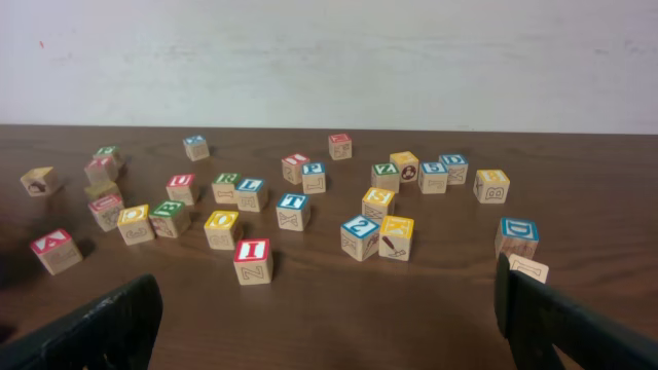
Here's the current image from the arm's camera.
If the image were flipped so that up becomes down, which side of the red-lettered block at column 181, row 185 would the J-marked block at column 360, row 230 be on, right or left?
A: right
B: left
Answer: A
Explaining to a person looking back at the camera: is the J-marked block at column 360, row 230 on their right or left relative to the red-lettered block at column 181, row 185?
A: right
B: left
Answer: B
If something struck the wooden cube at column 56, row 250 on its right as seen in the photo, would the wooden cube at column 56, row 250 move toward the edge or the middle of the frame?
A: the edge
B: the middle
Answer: A
